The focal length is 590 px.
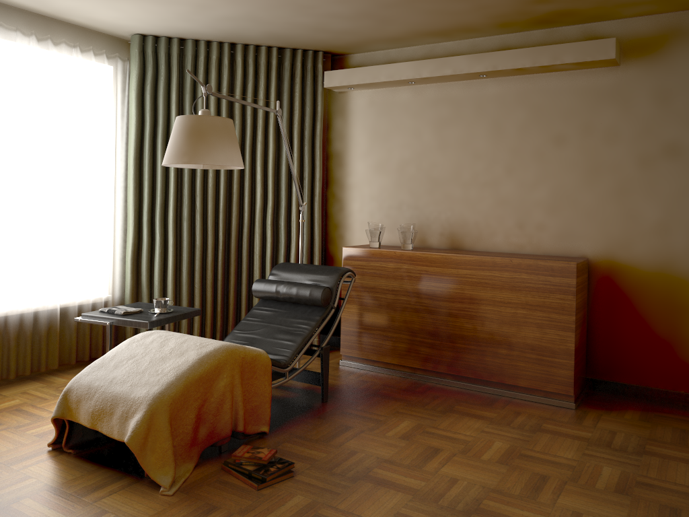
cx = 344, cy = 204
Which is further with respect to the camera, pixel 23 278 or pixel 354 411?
pixel 23 278

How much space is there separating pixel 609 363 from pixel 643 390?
0.25m

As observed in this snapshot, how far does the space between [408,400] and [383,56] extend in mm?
2671

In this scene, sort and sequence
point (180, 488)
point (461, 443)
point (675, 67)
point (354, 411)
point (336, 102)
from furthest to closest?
point (336, 102), point (675, 67), point (354, 411), point (461, 443), point (180, 488)

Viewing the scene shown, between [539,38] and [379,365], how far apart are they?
2.60 meters

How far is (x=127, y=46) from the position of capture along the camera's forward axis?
468cm

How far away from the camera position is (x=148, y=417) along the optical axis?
2.52m

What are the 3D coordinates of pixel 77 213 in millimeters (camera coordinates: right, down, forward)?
(-1896, 62, 4214)

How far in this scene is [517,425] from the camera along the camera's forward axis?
3.34 m

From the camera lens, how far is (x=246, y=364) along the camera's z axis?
303cm

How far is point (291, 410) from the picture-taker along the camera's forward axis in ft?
11.5

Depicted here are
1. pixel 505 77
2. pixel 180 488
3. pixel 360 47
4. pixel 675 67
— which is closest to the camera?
pixel 180 488

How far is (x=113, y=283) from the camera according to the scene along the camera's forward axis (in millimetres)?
4488

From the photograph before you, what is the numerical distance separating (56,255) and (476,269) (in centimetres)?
287

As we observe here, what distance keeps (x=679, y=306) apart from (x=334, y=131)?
286 cm

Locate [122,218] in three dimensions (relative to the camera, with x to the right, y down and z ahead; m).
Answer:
(-1.71, 0.10, 4.59)

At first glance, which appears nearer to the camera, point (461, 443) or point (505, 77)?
point (461, 443)

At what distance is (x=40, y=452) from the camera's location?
9.34ft

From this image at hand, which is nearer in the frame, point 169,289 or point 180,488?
point 180,488

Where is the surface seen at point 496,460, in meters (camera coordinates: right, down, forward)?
(0.73, 1.23, 2.86)

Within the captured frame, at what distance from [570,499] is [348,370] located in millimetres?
2076

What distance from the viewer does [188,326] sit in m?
4.61

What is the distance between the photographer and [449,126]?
452 centimetres
